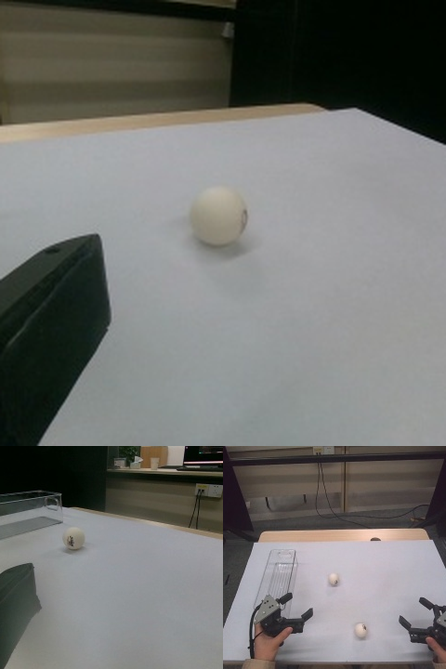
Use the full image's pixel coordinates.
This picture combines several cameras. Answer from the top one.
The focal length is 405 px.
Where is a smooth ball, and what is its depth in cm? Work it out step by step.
Position in the image: (220, 218)
Edge pixels: (219, 186), (219, 246)
Size in pixels = 246 - 186 = 60 px
Real size ≈ 3.9 cm
Distance from the camera = focal length * real size / size in pixels = 405 * 3.9 / 60 = 26.3 cm
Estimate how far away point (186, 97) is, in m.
1.709
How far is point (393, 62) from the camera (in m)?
1.047
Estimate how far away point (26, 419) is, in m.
0.062
